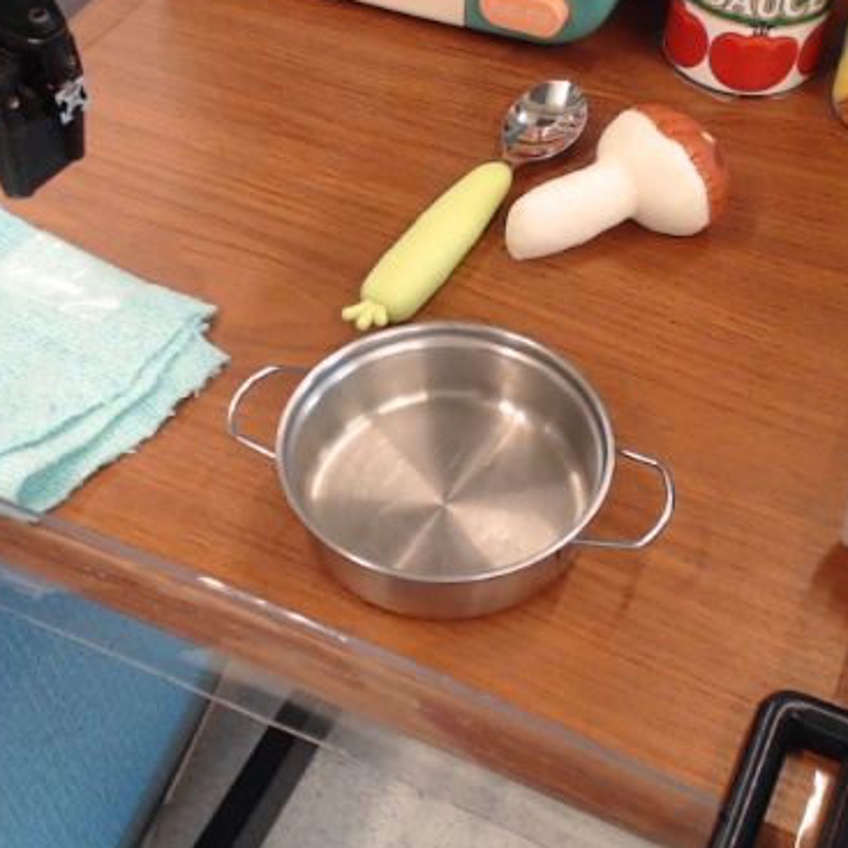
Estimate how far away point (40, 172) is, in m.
0.41
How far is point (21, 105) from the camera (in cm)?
37.3
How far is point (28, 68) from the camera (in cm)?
36.8
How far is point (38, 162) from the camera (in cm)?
40.3
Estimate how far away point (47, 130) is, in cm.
39.9
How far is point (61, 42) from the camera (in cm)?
37.4
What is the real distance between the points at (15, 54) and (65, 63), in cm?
1.8
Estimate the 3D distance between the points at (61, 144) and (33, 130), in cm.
1.3
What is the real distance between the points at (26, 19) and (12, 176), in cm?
5.5
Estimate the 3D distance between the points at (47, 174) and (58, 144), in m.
0.01
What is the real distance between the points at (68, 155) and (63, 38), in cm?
4.8
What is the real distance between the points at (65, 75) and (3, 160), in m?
0.04
